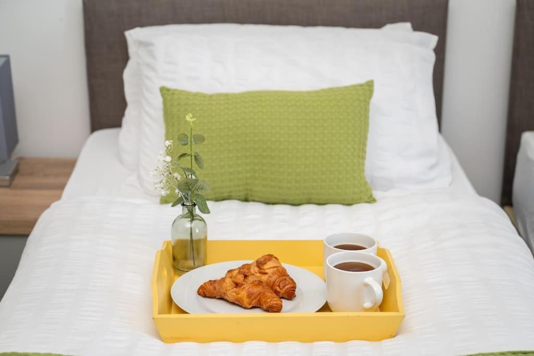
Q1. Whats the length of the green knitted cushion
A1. about 0.42 m

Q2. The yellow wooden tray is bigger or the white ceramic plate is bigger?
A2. the yellow wooden tray

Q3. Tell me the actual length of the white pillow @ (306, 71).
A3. about 0.67 m

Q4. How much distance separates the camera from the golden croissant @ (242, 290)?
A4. about 1.74 m

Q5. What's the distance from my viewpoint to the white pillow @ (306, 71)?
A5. about 2.43 m

